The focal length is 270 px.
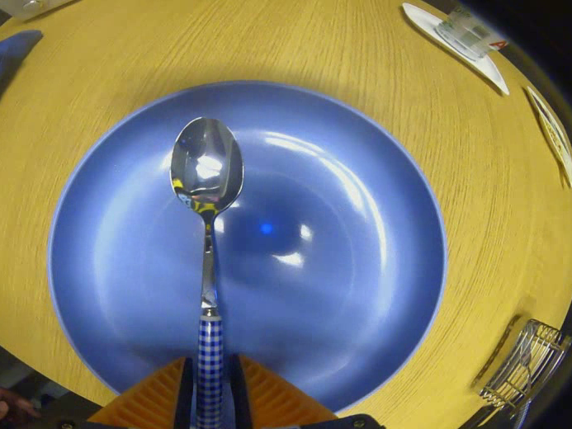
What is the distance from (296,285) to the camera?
0.421ft

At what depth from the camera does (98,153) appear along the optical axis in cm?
9.3

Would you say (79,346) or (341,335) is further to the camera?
(341,335)

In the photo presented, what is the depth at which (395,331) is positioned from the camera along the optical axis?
12.6 cm

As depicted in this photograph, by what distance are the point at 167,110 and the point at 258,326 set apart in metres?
0.124

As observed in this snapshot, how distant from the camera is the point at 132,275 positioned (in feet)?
0.364

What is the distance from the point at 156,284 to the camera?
4.50 inches

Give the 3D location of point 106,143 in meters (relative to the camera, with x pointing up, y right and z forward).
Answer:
(0.038, -0.072, 0.094)

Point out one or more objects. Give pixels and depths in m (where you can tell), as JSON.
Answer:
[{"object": "yellow wood-grain table", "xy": [140, 54]}, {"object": "spoon", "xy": [207, 194], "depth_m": 0.117}, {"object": "wire cutlery holder", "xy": [528, 363]}, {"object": "plate", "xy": [338, 277], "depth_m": 0.132}]

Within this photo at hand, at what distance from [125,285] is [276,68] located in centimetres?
16.4

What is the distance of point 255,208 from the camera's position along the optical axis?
127 mm

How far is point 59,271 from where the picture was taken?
0.276ft

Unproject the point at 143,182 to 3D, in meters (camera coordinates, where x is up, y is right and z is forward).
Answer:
(0.019, -0.065, 0.113)

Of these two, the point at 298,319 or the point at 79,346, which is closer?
the point at 79,346

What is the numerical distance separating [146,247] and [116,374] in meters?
0.075

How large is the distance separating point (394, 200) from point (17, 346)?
0.860 feet

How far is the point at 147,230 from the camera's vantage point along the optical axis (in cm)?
11.6

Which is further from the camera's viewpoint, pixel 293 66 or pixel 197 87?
pixel 293 66
